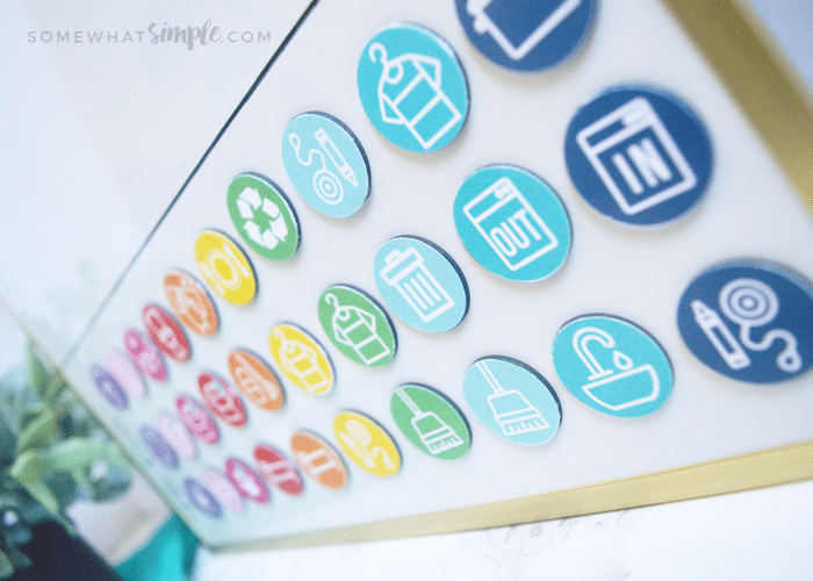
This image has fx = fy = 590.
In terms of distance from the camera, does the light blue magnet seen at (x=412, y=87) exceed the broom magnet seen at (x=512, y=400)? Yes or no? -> No
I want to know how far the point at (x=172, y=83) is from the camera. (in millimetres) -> It's 144 millimetres away.
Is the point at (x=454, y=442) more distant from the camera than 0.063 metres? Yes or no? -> Yes
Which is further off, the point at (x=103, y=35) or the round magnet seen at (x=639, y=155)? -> The point at (x=103, y=35) is deeper.
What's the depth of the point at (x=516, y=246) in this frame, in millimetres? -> 110 millimetres.
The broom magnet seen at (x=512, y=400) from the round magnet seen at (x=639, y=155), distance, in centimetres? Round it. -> Close to 6 centimetres.
